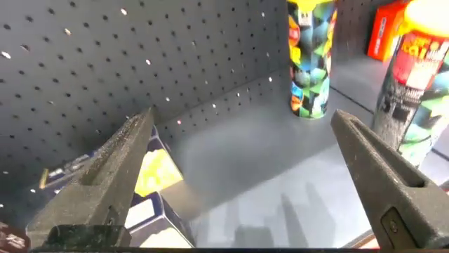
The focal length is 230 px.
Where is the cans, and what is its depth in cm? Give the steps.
Position in the image: (311, 60)
Opposite edges: (290, 59), (331, 59)
Apparent size = 331 - 290 = 41 px
Actual size ~ 5.9 cm
Depth = focal length * actual size / apparent size = 230 * 5.9 / 41 = 33.1 cm
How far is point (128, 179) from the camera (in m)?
0.092
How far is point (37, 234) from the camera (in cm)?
6.1
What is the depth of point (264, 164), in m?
0.366
